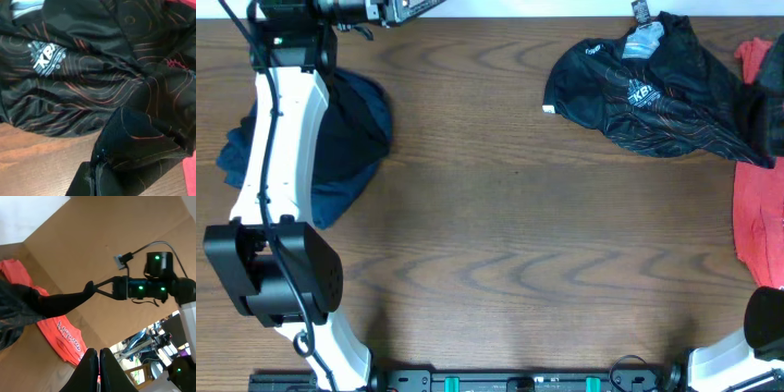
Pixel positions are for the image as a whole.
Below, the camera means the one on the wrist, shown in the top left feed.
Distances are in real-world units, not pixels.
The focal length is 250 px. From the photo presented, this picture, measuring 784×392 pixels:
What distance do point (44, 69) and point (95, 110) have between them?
0.11 meters

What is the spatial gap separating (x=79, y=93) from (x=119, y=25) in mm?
120

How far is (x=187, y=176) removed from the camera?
375 millimetres

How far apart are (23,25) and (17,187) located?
265mm

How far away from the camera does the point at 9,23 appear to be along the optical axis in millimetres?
411

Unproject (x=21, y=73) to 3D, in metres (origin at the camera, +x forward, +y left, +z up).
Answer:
(0.412, 0.126, 0.042)

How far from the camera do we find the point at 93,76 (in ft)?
1.27

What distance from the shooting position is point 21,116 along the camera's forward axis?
396 millimetres

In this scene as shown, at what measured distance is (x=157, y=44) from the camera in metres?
0.37

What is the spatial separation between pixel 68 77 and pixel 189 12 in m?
0.20

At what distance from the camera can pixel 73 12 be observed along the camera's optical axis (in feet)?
1.26

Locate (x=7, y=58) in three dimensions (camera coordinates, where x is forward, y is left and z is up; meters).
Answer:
(0.417, 0.153, 0.066)

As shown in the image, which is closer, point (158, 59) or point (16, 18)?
point (158, 59)

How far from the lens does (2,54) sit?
41.7cm

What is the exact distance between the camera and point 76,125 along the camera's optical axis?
386 millimetres

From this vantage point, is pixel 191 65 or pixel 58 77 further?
pixel 58 77

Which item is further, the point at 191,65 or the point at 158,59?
the point at 158,59
